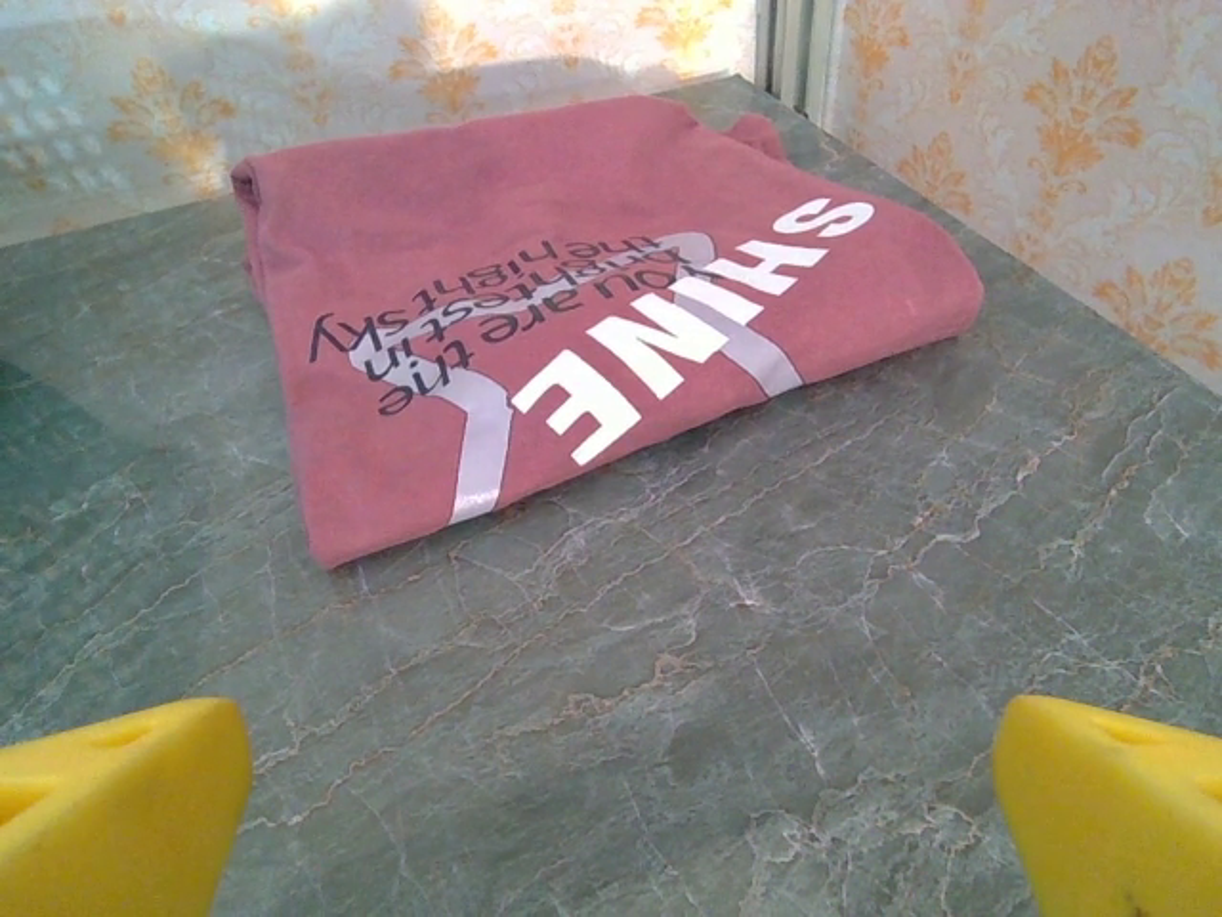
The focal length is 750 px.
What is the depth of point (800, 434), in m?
0.23
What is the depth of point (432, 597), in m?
0.20
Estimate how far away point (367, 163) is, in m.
0.30
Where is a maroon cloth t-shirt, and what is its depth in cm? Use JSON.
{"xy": [510, 300], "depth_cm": 24.6}
